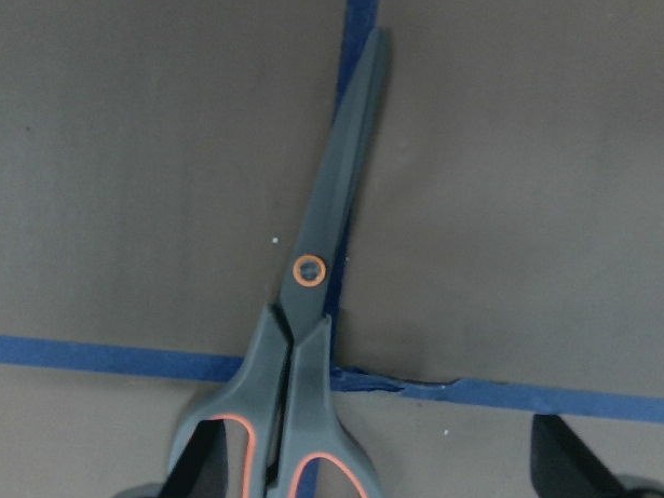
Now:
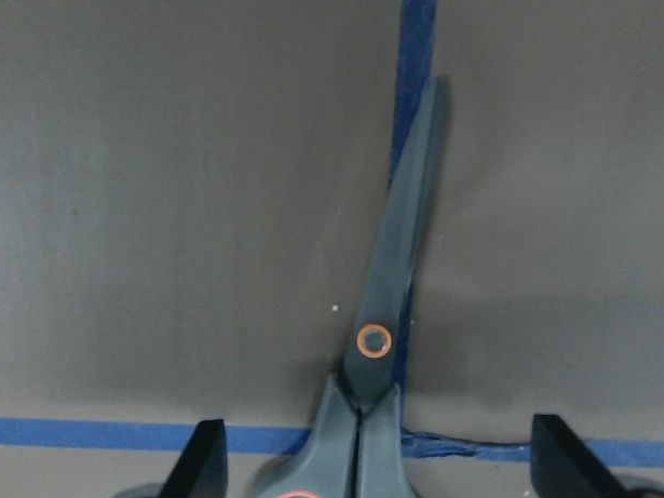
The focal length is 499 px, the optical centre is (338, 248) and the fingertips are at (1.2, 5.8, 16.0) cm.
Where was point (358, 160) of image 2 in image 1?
[304, 100]
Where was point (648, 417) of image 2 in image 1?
[560, 365]
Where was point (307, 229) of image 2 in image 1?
[252, 161]
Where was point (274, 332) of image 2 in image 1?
[215, 260]
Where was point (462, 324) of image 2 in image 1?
[393, 263]
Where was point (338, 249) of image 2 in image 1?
[281, 182]
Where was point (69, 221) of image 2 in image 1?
[23, 139]
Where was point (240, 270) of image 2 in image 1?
[185, 197]
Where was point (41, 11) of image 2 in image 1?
out of view
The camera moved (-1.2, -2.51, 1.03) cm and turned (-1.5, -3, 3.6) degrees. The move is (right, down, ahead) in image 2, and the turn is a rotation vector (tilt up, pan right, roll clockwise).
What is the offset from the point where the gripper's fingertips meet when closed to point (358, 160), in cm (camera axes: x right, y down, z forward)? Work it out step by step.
In image 1: (304, 100)
Lens distortion: small
With the camera's turn undone = (304, 100) rotated by (1.5, 3, -3.6) degrees = (320, 88)
Shift in y = 88 - 160 = -72 px
Pixels from centre = 88 - 248 = -160 px
Depth = (focal length · move down - pixels from centre · move ahead) / shift = (499 · (-2.51) - (-160) · 1.03) / (-72) = (-1252.49 - (-164.8)) / (-72) = -1087.69 / (-72) = 15.1 cm
Right of the camera = (x - centre x) · depth / focal length = (358 - 338) · 15.1 / 499 = 0.6 cm
Down from the camera = (y - centre y) · depth / focal length = (160 - 248) · 15.1 / 499 = -2.7 cm
From the fingertips = (right, down, depth) - fingertips = (0.6, -2.7, 15.1) - (1.2, 5.8, 16.0) = (-0.6, -8.5, -0.9) cm
Would the fingertips close on that exact spot? no
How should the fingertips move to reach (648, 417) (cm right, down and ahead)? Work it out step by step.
In image 1: (560, 365)
Lens distortion: small
With the camera's turn undone = (560, 365) rotated by (1.5, 3, -3.6) degrees = (597, 339)
Shift in y = 339 - 417 = -78 px
Pixels from centre = 339 - 248 = 91 px
Depth = (focal length · move down - pixels from centre · move ahead) / shift = (499 · (-2.51) - 91 · 1.03) / (-78) = (-1252.49 - 93.73) / (-78) = -1346.22 / (-78) = 17.3 cm
Right of the camera = (x - centre x) · depth / focal length = (648 - 338) · 17.3 / 499 = 10.7 cm
Down from the camera = (y - centre y) · depth / focal length = (417 - 248) · 17.3 / 499 = 5.9 cm
From the fingertips = (right, down, depth) - fingertips = (10.7, 5.9, 17.3) - (1.2, 5.8, 16.0) = (9.5, 0.1, 1.3) cm
Would the fingertips close on that exact spot? no
